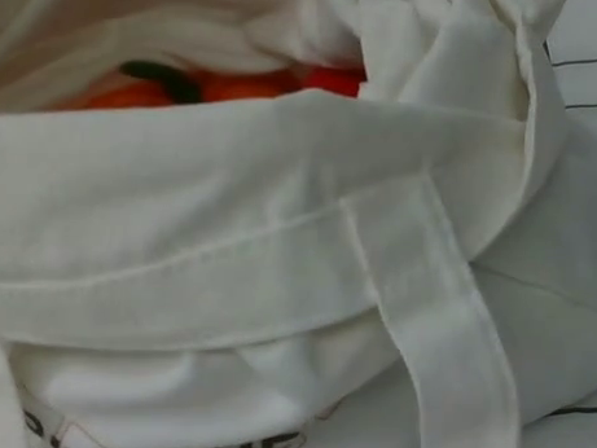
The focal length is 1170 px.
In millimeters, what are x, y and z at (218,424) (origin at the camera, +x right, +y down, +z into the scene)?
(-19, 48, 287)

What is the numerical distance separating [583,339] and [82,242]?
149mm

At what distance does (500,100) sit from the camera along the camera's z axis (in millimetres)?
303

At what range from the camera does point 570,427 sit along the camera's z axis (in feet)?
1.147

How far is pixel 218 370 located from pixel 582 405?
0.443ft

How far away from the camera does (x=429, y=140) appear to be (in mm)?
277

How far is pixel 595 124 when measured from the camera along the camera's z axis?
0.508 metres

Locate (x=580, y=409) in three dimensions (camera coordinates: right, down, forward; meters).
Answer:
(0.087, 0.058, 0.357)

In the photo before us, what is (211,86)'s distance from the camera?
403 millimetres

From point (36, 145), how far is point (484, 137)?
104 mm

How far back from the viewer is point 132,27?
0.397 meters

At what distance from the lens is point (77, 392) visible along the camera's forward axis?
0.947 ft

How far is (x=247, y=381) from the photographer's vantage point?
281mm

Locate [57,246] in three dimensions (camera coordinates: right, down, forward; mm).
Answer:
(-52, 5, 265)

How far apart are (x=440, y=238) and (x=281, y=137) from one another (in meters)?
0.044

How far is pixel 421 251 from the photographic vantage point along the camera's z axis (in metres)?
0.268
